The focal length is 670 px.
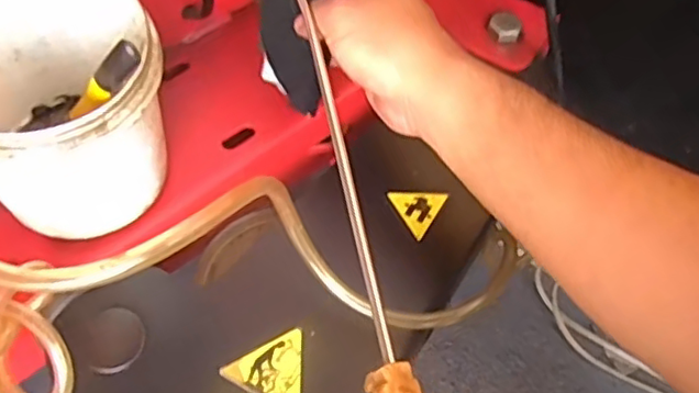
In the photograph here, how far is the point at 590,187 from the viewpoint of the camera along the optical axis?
0.32 metres

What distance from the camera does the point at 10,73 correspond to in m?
0.43

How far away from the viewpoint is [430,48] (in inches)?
14.38

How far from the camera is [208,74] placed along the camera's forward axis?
0.52m

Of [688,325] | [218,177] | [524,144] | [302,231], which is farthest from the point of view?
[218,177]

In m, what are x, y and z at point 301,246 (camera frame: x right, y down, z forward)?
(-0.027, 0.030, 0.384)

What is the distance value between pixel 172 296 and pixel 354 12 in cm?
23.1

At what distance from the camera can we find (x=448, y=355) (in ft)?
2.34

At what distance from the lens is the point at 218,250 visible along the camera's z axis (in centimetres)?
50.5

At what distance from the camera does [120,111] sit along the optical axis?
1.126ft

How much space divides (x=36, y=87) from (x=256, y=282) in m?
0.20

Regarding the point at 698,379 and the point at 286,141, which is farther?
the point at 286,141

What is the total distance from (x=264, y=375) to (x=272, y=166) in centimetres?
14.8

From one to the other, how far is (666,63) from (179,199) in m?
0.41

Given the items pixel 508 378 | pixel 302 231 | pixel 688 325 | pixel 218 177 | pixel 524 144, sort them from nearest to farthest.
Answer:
1. pixel 688 325
2. pixel 524 144
3. pixel 302 231
4. pixel 218 177
5. pixel 508 378

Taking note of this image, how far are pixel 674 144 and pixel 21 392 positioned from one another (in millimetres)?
545

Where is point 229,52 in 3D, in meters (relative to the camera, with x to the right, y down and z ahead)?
(-0.091, -0.108, 0.525)

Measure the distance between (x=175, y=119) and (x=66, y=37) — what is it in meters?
0.09

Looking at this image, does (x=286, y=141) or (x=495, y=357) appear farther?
(x=495, y=357)

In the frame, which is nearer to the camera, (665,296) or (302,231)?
(665,296)

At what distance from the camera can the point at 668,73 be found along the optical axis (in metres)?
0.56

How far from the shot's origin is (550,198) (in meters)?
0.33

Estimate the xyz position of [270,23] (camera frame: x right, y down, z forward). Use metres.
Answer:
(-0.051, -0.112, 0.454)
